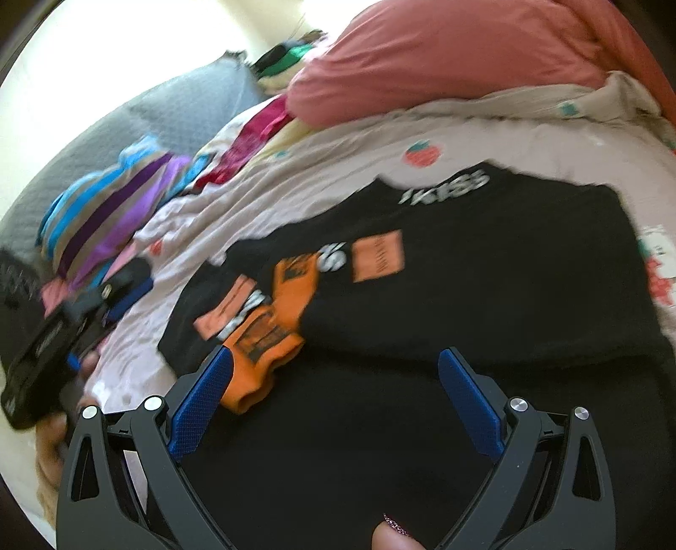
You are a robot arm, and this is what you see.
Question: Tell me the distance from the viewpoint to the spot at (500, 225). (in centimeters) Answer in JSON.
Answer: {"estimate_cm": 18.4}

Question: I'd like the distance from the camera to the spot at (261, 78). (in centimeters) Answer in JSON.
Answer: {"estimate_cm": 140.4}

Question: which one closer to camera, the spot at (176, 363) or the spot at (526, 289)? Answer in JSON.
Answer: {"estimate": "spot at (526, 289)"}

Question: How far off is the spot at (528, 242) from whoever took this picture (centimeters)? Answer in JSON.
Answer: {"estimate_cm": 16.1}

Question: What's the length of the vector from the spot at (176, 363) to the spot at (289, 277) (centimeters)? Answer in JSON.
Answer: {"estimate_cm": 14.9}

